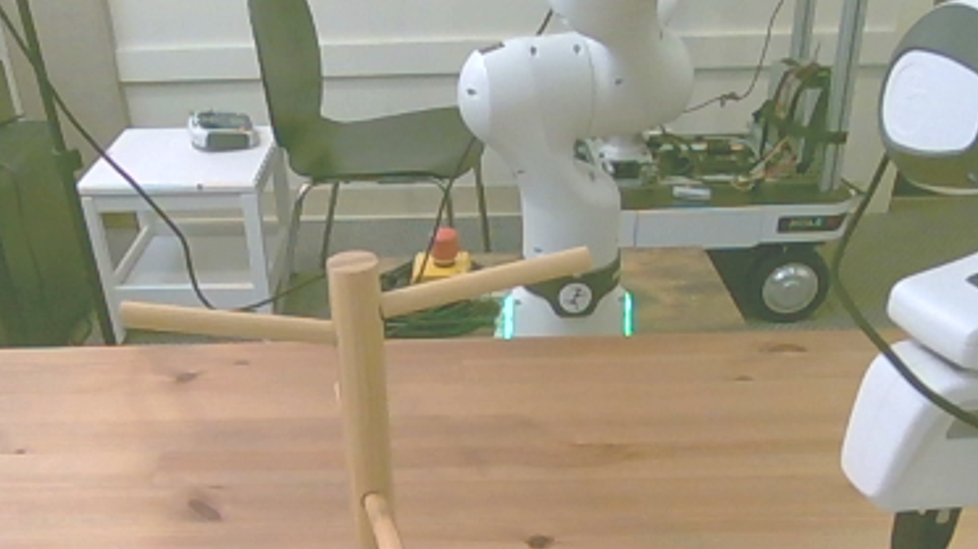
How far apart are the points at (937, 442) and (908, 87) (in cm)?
17.6
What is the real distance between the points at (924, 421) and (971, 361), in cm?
3.5
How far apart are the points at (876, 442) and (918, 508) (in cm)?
5.2
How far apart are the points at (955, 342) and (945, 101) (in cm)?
12.1
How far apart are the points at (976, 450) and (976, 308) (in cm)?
7.3
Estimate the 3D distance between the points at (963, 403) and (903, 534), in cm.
8.9
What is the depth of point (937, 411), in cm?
46.6
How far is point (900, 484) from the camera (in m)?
0.486
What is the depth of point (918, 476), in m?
0.486
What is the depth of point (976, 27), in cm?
47.2
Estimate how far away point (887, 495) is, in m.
0.488
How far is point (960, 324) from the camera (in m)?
0.447
